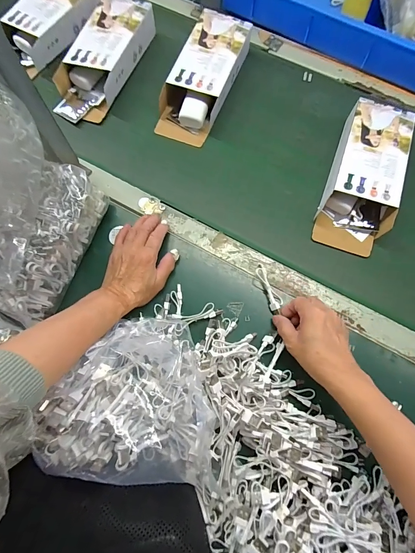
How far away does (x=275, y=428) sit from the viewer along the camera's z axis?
352 mm

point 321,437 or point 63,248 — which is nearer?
point 321,437

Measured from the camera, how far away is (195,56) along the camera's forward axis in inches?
20.93

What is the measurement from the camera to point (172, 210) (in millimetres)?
496

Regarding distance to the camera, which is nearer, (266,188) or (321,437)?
(321,437)

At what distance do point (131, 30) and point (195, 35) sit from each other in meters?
0.117

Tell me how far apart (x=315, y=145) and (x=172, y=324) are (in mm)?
400

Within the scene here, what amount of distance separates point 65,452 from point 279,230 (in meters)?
0.439

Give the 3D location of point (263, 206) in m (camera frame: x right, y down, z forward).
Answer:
(0.100, -0.123, 0.523)

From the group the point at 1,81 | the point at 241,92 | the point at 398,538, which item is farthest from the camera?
the point at 241,92

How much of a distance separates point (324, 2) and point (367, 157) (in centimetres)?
41.6

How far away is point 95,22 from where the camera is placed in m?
0.562

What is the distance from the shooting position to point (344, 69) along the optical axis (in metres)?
0.578

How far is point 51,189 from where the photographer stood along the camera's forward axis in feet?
1.323

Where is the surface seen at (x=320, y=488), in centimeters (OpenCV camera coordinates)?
(13.2, 24.8, 33.7)

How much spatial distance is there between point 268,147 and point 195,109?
145 millimetres

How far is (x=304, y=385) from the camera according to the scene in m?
0.387

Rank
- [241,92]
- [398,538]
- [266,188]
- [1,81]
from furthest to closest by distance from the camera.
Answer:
[241,92], [266,188], [1,81], [398,538]

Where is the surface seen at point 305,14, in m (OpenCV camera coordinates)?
(0.182, -0.483, 0.555)

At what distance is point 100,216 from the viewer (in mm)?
463

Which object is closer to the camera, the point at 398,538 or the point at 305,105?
the point at 398,538

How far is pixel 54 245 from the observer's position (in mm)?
393

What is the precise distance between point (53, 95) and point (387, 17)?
66.4 cm
